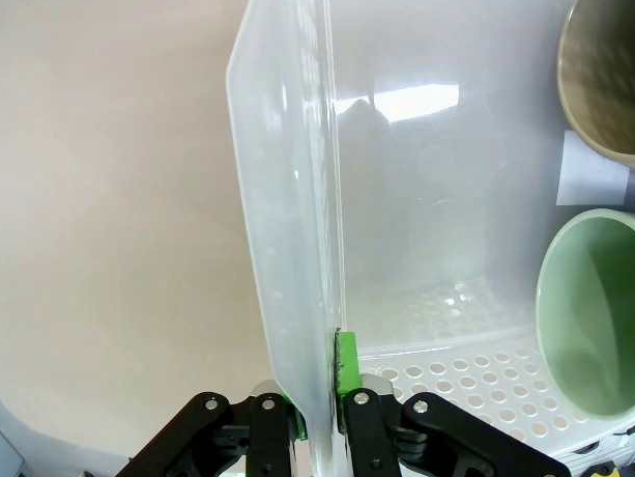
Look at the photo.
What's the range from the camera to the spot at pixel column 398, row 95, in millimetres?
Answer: The camera is 157 mm from the spot at pixel column 398, row 95.
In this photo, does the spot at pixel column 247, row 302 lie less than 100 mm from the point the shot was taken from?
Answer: No.
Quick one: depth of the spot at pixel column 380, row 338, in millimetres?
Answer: It's 224 mm away.
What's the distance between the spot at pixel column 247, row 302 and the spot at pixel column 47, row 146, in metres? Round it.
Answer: Best guess: 0.15 m.
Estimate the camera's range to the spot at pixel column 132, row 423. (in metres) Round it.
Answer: Looks like 0.27 m.
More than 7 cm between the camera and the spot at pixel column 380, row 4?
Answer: Yes.
